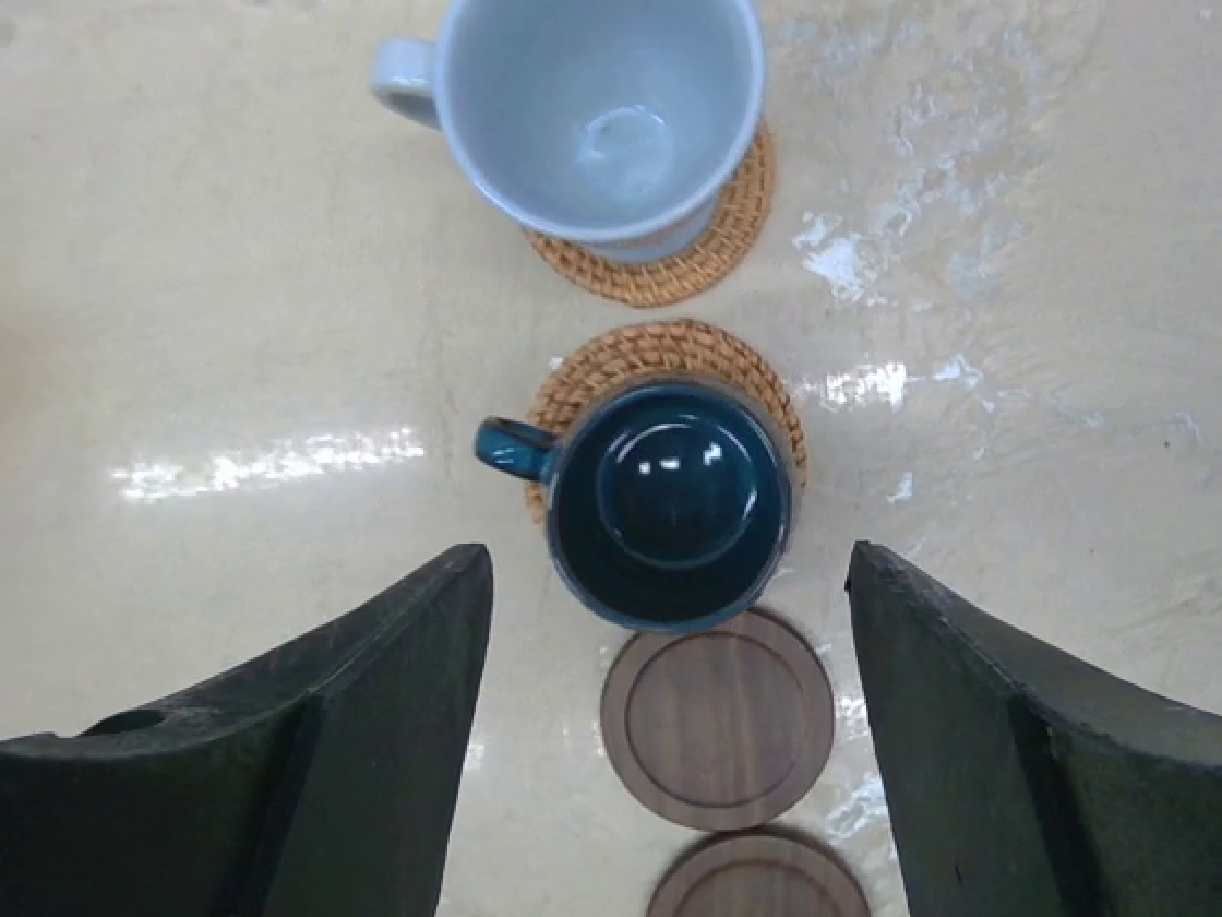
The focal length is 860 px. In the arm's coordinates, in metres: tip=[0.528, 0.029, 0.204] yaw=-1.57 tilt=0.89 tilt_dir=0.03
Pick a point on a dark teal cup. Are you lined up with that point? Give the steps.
Dark teal cup: pixel (671, 485)
Where the gripper would land if lowered vertically: (693, 518)
Gap right in the picture ≈ -0.008 m
Gap up in the picture ≈ 0.011 m
Picture right, in the arm's axes = (cos(yaw), sin(yaw)) = (cos(-1.57), sin(-1.57)) = (0.001, -1.000)
Picture up, in the arm's axes = (-sin(yaw), cos(yaw)) = (1.000, 0.001)
Move = gap right · picture right + gap up · picture up = -0.008 · (0.001, -1.000) + 0.011 · (1.000, 0.001) = (0.011, 0.008) m
New position = tip + move = (0.528, 0.029) + (0.011, 0.008) = (0.539, 0.037) m
Distance to move = √(0.011² + 0.008²) = 0.014 m
Lined up (within 0.02 m)? 0.014 < 0.02, so yes
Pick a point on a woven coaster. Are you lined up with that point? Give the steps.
Woven coaster: pixel (647, 284)
Where the gripper would land if lowered vertically: (693, 518)
Gap right in the picture ≈ -0.017 m
Gap up in the picture ≈ 0.086 m
Picture right, in the arm's axes = (cos(yaw), sin(yaw)) = (cos(-1.57), sin(-1.57)) = (0.001, -1.000)
Picture up, in the arm's axes = (-sin(yaw), cos(yaw)) = (1.000, 0.001)
Move = gap right · picture right + gap up · picture up = -0.017 · (0.001, -1.000) + 0.086 · (1.000, 0.001) = (0.086, 0.017) m
New position = tip + move = (0.528, 0.029) + (0.086, 0.017) = (0.614, 0.046) m
Distance to move = √(0.086² + 0.017²) = 0.088 m
Lined up (within 0.02 m)? 0.088 ≥ 0.02, so no
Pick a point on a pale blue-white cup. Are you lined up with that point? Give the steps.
Pale blue-white cup: pixel (588, 81)
Where the gripper would land if lowered vertically: (693, 518)
Gap right in the picture ≈ -0.032 m
Gap up in the picture ≈ 0.141 m
Picture right, in the arm's axes = (cos(yaw), sin(yaw)) = (cos(-1.57), sin(-1.57)) = (0.001, -1.000)
Picture up, in the arm's axes = (-sin(yaw), cos(yaw)) = (1.000, 0.001)
Move = gap right · picture right + gap up · picture up = -0.032 · (0.001, -1.000) + 0.141 · (1.000, 0.001) = (0.141, 0.032) m
New position = tip + move = (0.528, 0.029) + (0.141, 0.032) = (0.669, 0.061) m
Distance to move = √(0.141² + 0.032²) = 0.145 m
Lined up (within 0.02 m)? 0.145 ≥ 0.02, so no
